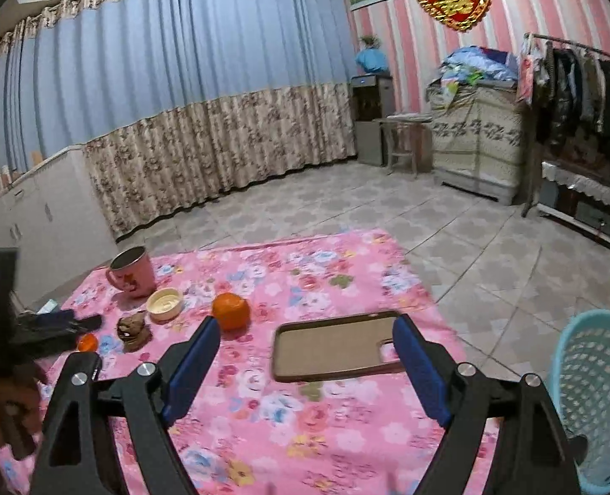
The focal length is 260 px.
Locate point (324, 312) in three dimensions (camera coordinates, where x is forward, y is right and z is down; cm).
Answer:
(30.1, 2.3, 7.7)

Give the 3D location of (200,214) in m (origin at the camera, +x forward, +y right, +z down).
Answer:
(2.066, -0.890, -0.276)

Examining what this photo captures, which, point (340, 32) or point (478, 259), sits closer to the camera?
point (478, 259)

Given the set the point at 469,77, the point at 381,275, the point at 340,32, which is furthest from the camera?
the point at 340,32

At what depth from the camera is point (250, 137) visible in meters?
2.29

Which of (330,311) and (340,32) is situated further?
(340,32)

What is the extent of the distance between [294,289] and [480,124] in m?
1.86

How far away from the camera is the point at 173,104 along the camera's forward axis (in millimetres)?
1756

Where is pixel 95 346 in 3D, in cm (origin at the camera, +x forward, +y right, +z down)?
(27.0, -31.1, 14.7)

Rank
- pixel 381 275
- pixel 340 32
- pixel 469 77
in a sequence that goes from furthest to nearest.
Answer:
pixel 340 32, pixel 469 77, pixel 381 275

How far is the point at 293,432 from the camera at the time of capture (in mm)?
178

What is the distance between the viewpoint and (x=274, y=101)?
224.8 cm

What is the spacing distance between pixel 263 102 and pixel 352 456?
2617mm

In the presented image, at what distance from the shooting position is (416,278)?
0.33 meters

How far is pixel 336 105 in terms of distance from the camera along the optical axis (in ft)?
8.34

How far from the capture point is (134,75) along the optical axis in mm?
1432

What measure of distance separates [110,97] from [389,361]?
7.998 feet

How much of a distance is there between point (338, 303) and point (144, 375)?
0.26 m

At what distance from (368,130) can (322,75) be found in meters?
0.78

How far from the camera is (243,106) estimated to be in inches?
83.36

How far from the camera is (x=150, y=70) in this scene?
1499mm

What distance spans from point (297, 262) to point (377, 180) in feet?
6.54
